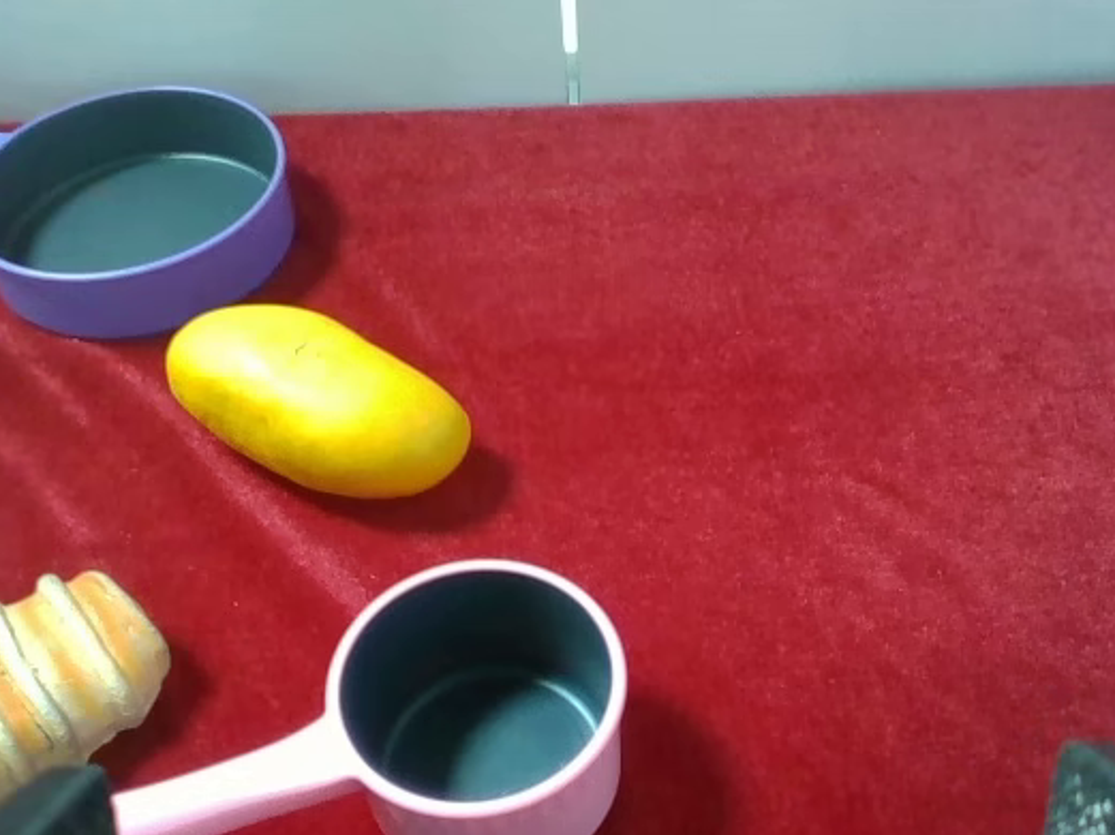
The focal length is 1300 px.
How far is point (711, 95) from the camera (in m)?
0.669
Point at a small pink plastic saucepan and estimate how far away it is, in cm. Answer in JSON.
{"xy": [482, 718], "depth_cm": 43.1}
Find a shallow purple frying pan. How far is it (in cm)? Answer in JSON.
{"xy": [127, 208], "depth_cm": 62.0}
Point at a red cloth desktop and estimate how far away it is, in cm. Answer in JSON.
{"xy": [874, 386], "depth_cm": 52.3}
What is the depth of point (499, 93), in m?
0.671
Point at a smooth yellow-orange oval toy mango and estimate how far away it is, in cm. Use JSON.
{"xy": [319, 399], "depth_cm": 46.2}
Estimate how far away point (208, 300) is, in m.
0.563
